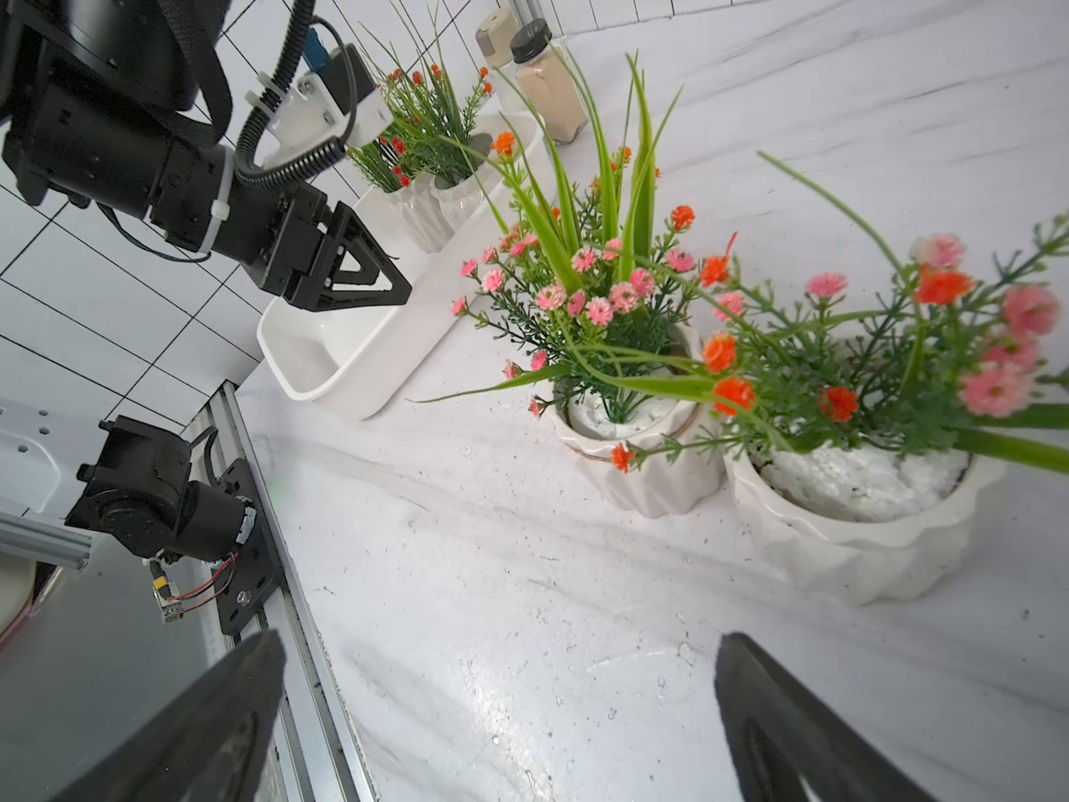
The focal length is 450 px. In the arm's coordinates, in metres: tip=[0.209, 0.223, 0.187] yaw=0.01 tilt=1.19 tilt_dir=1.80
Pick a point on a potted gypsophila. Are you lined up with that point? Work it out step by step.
Potted gypsophila: pixel (584, 296)
Where the gripper would land if it went straight down: (669, 730)
Error right in the image: about 0.025 m (measured in the arm's xy plane; from this camera angle, the point appears left of the landing spot)
Error up in the image: about 0.119 m
Image right, in the arm's axes = (cos(yaw), sin(yaw)) = (cos(0.01), sin(0.01)) = (1.000, 0.010)
Image up, in the arm's axes = (-sin(yaw), cos(yaw)) = (-0.010, 1.000)
Move = error right * image right + error up * image up = 0.025 * (1.000, 0.010) + 0.119 * (-0.010, 1.000) = (0.024, 0.119) m
New position = tip + move = (0.209, 0.223) + (0.024, 0.119) = (0.233, 0.342) m
Distance to move = sqrt(0.024^2 + 0.119^2) = 0.121 m
Lined up (within 0.02 m)? 0.121 >= 0.02, so no
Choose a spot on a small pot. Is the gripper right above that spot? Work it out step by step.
Small pot: pixel (851, 561)
Where the gripper would land if it went straight down: (669, 730)
Error right in the image: about 0.087 m
Error up in the image: about 0.040 m
Image right, in the arm's axes = (cos(yaw), sin(yaw)) = (cos(0.01), sin(0.01)) = (1.000, 0.010)
Image up, in the arm's axes = (-sin(yaw), cos(yaw)) = (-0.010, 1.000)
Move = error right * image right + error up * image up = 0.087 * (1.000, 0.010) + 0.040 * (-0.010, 1.000) = (0.087, 0.041) m
New position = tip + move = (0.209, 0.223) + (0.087, 0.041) = (0.296, 0.264) m
Distance to move = sqrt(0.087^2 + 0.041^2) = 0.096 m
Lined up (within 0.02 m)? 0.096 >= 0.02, so no
